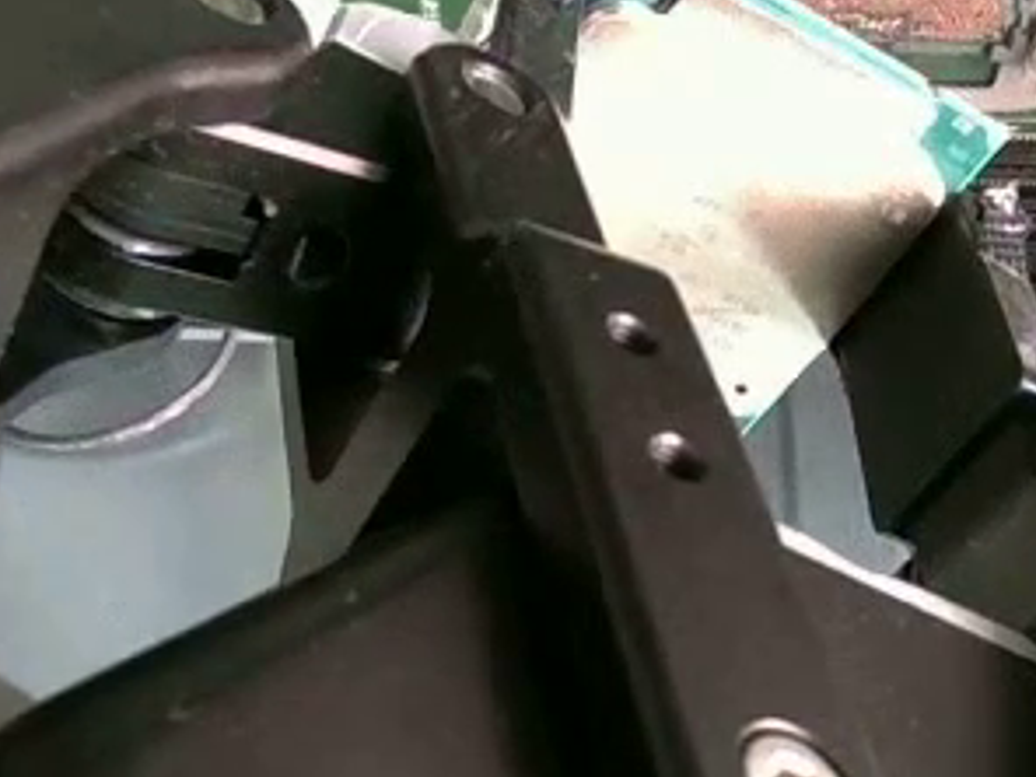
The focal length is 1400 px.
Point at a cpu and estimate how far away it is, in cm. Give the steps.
Position in the image: (771, 176)
Edge pixels: (588, 19), (877, 278)
Span in the image = sqrt((877 - 588)^2 + (278 - 19)^2) = 388 px
Actual span: about 4.1 cm
Distance from the camera = focal length * actual span / span in the image = 1400 * 4.1 / 388 = 14.8 cm
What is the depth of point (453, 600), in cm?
7.8
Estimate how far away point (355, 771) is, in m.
0.067
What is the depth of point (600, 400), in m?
0.085
